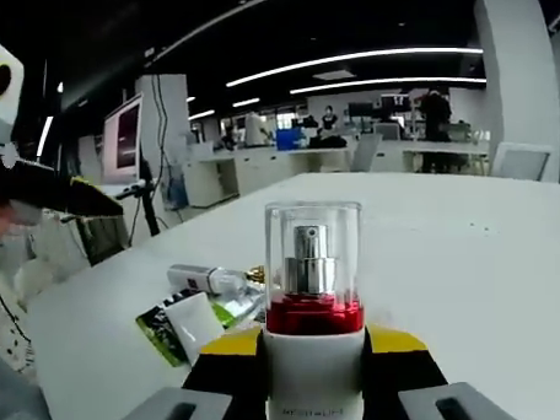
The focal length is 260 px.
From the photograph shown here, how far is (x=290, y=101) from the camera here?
5.64 m

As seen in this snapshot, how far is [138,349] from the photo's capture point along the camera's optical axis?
23.4 cm

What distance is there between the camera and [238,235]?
0.55 m

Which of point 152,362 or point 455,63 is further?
point 455,63

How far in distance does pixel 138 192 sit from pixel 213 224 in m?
0.23

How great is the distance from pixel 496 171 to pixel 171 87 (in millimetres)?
5109

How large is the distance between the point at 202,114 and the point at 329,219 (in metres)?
6.14

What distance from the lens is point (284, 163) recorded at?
2733mm

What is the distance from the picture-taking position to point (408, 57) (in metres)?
4.48

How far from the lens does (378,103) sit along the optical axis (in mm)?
4912

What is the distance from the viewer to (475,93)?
4.12 metres

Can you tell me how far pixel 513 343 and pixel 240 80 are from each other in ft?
19.72

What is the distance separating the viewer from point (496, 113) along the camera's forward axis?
187.6 centimetres

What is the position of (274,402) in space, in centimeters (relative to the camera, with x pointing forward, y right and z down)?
(8.2, -0.5, 7.5)

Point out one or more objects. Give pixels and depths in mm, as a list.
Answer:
- green packet (160,333): 259 mm
- white spray bottle (311,405): 77 mm

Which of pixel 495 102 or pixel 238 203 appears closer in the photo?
pixel 238 203

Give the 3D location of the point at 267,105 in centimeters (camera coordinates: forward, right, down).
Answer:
(572.0, -35.0, -243.6)

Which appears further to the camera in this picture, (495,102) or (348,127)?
(348,127)
